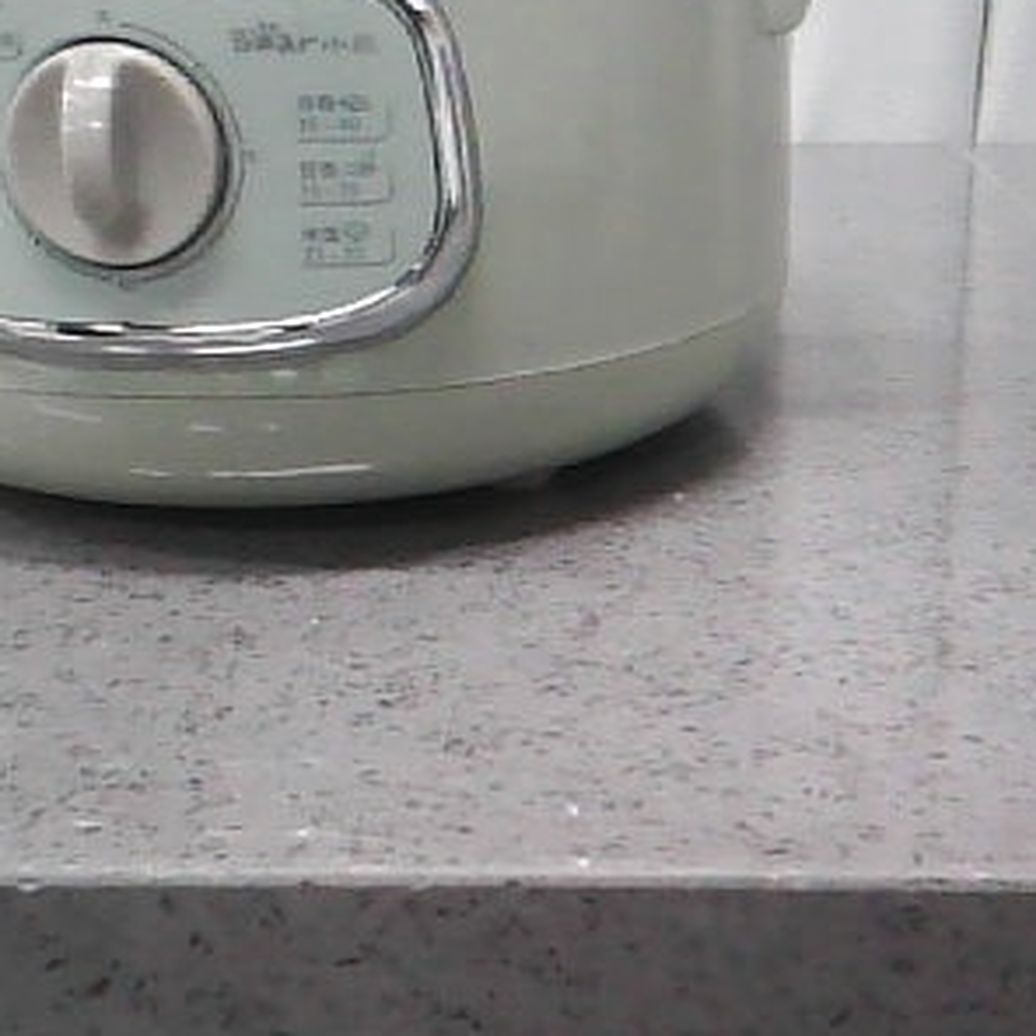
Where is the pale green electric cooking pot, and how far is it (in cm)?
(99, 183), 29.6 cm
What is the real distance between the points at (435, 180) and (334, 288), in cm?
2.7
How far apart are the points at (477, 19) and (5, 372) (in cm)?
11.3
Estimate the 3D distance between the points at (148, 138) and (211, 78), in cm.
1.5
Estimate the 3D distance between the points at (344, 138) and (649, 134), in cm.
6.8
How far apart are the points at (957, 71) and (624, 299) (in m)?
0.53
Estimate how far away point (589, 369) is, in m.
0.35
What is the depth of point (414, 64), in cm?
31.0
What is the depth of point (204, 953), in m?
0.26
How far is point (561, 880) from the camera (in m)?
0.25
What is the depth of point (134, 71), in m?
0.30
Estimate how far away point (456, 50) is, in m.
0.32
